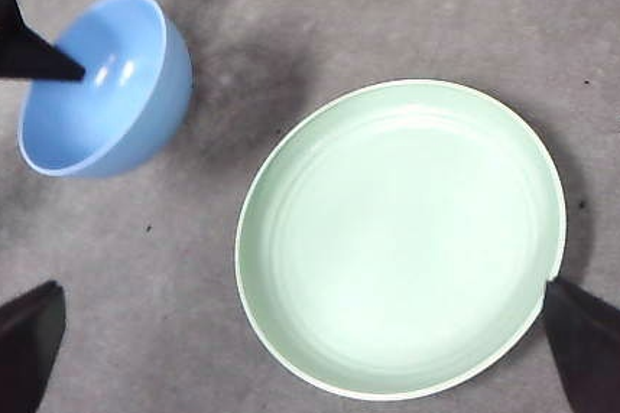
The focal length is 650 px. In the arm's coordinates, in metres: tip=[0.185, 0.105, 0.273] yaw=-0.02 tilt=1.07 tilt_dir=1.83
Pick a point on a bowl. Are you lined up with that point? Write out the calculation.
Bowl: at (104, 88)
Spot straight below the gripper: below the image
Error right in the image ≈ -0.258 m
Error up in the image ≈ 0.281 m
Image right, in the arm's axes = (cos(yaw), sin(yaw)) = (cos(-0.02), sin(-0.02)) = (1.000, -0.020)
Image up, in the arm's axes = (-sin(yaw), cos(yaw)) = (0.020, 1.000)
Move = error right × image right + error up × image up = -0.258 × (1.000, -0.020) + 0.281 × (0.020, 1.000) = (-0.252, 0.286) m
Target = tip + move = (0.185, 0.105) + (-0.252, 0.286) = (-0.067, 0.391) m
Distance to move = √((-0.252)² + 0.286²) = 0.381 m
Lined up (within 0.02 m)? 0.381 ≥ 0.02, so no
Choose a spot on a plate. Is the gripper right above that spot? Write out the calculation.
Plate: at (402, 231)
Spot straight below the gripper: below the image
Error right in the image ≈ -0.051 m
Error up in the image ≈ 0.141 m
Image right, in the arm's axes = (cos(yaw), sin(yaw)) = (cos(-0.02), sin(-0.02)) = (1.000, -0.020)
Image up, in the arm's axes = (-sin(yaw), cos(yaw)) = (0.020, 1.000)
Move = error right × image right + error up × image up = -0.051 × (1.000, -0.020) + 0.141 × (0.020, 1.000) = (-0.048, 0.142) m
Target = tip + move = (0.185, 0.105) + (-0.048, 0.142) = (0.137, 0.247) m
Distance to move = √((-0.048)² + 0.142²) = 0.150 m
Lined up (within 0.02 m)? 0.150 ≥ 0.02, so no
